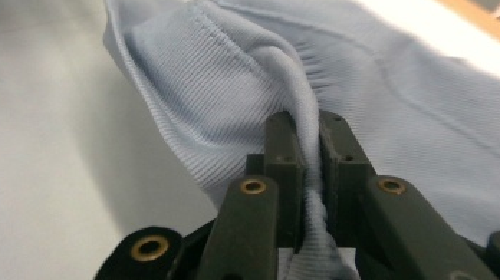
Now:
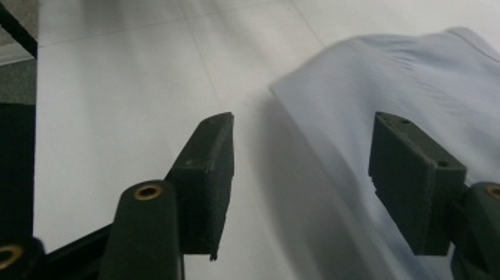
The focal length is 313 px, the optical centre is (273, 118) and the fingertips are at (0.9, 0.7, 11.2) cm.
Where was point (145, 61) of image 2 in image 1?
[5, 64]
